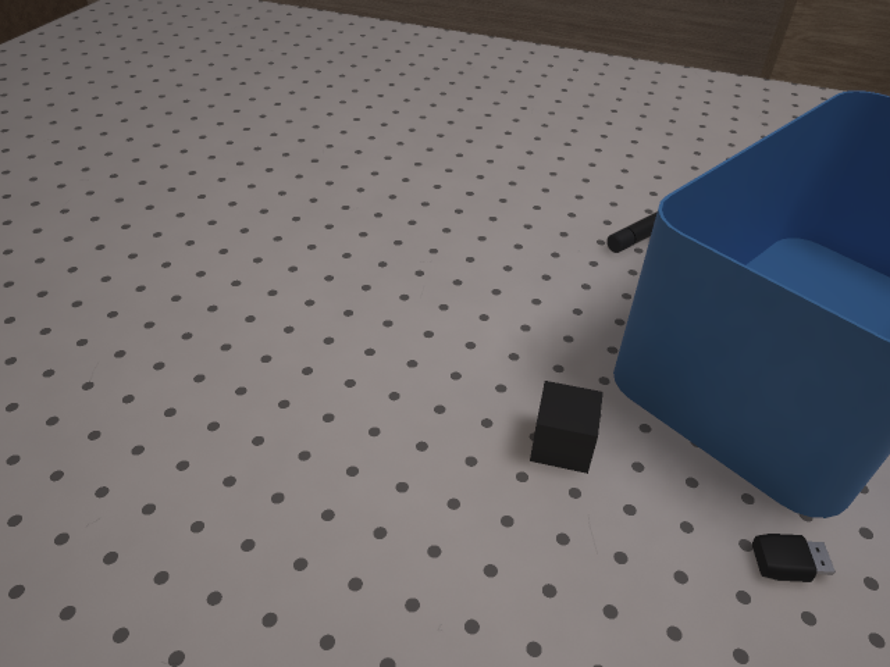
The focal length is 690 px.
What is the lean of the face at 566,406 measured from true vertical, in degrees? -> 90
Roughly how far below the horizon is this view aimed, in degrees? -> 43
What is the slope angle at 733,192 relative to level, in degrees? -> 90
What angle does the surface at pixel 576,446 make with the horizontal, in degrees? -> 90
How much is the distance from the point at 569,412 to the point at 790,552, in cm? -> 11.0
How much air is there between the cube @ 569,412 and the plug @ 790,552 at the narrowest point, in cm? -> 7.7
